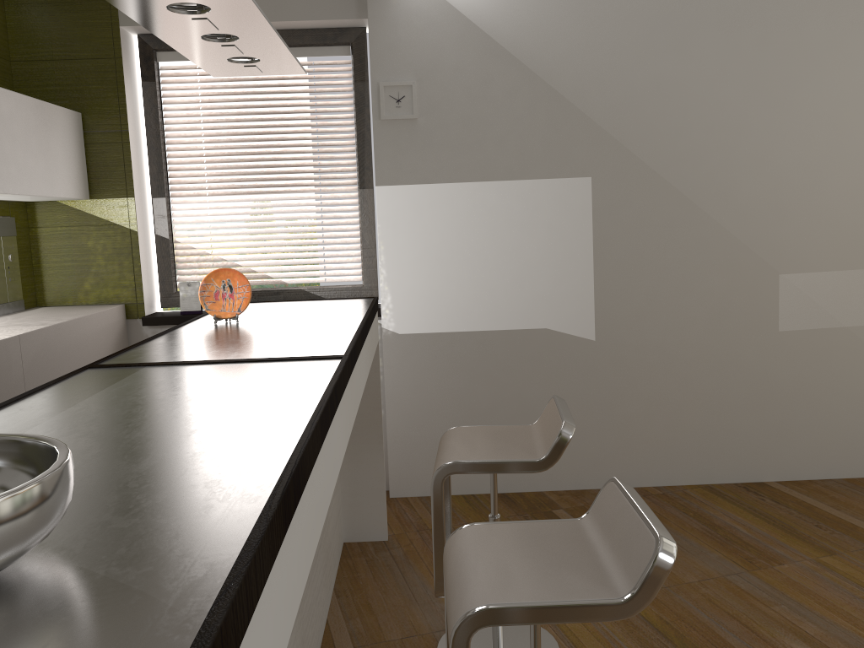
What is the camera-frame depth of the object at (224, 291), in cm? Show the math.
Edge pixels: (198, 294), (251, 294)
Actual span across the view ~ 18.8 cm
Span in pixels = 251 - 198 = 53 px
Focal length ~ 750 px
Depth = focal length * actual span / span in pixels = 750 * 18.8 / 53 = 266.0 cm
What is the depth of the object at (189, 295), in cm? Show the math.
Edge pixels: (188, 281), (190, 313)
Actual span across the view ~ 16.9 cm
Span in pixels = sqrt((190 - 188)**2 + (313 - 281)**2) = 32 px
Depth = focal length * actual span / span in pixels = 750 * 16.9 / 32 = 396.1 cm
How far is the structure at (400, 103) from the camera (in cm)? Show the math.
Edge pixels: (380, 101), (417, 101)
Actual span across the view ~ 18.4 cm
Span in pixels = 417 - 380 = 37 px
Depth = focal length * actual span / span in pixels = 750 * 18.4 / 37 = 373.0 cm
